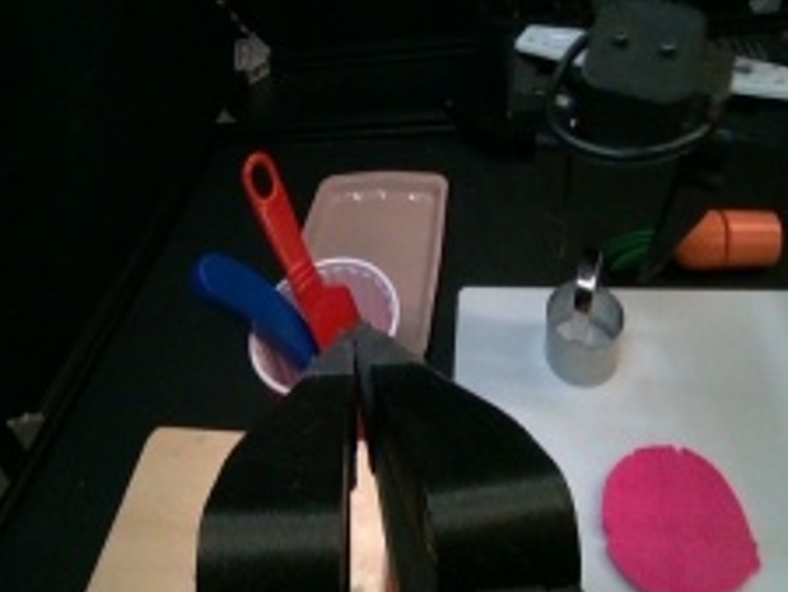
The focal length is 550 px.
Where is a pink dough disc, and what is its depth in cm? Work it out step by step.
Pixel: (674, 527)
Edge pixels: (615, 556), (734, 496)
Size in pixels = √((734 - 615)² + (556 - 496)²) = 133 px
Physical size ≈ 8.2 cm
Depth = focal length × physical size / size in pixels = 550 × 8.2 / 133 = 33.9 cm
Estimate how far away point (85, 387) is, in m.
0.535
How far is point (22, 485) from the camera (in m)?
0.466
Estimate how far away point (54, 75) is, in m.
0.525
